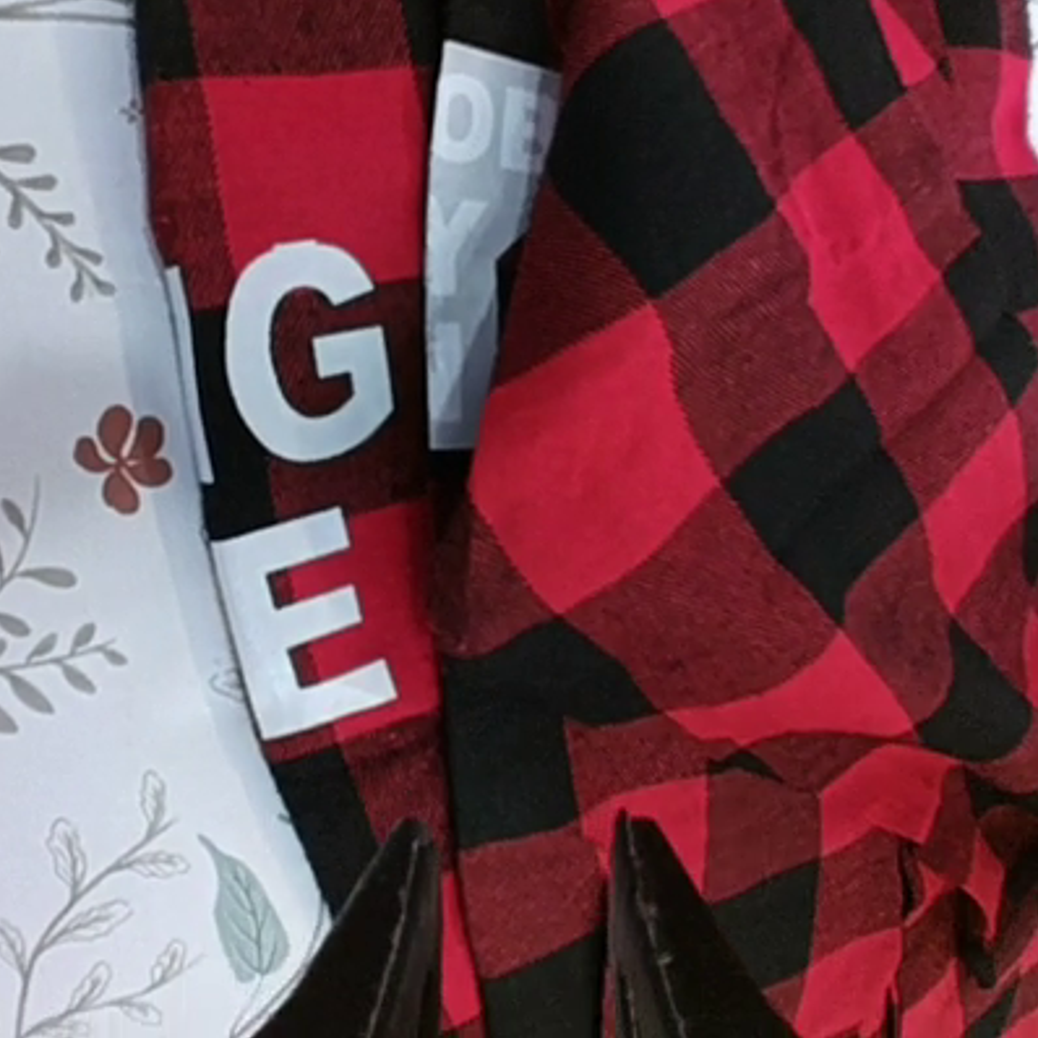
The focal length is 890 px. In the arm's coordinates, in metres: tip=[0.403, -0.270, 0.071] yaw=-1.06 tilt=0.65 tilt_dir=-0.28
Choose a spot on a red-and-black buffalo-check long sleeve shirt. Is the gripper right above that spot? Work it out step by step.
Red-and-black buffalo-check long sleeve shirt: pixel (760, 582)
Going straight down, the gripper lands at: (362, 698)
Offset right in the picture ≈ 0.064 m
Offset up in the picture ≈ 0.020 m
Picture right, in the arm's axes = (cos(yaw), sin(yaw)) = (cos(-1.06), sin(-1.06)) = (0.489, -0.872)
Picture up, in the arm's axes = (-sin(yaw), cos(yaw)) = (0.872, 0.489)
Move = offset right × picture right + offset up × picture up = 0.064 × (0.489, -0.872) + 0.020 × (0.872, 0.489) = (0.049, -0.046) m
Target = tip + move = (0.403, -0.270) + (0.049, -0.046) = (0.452, -0.316) m
Length of the move = √(0.049² + (-0.046)²) = 0.067 m
Lined up (within 0.02 m)? 0.067 ≥ 0.02, so no
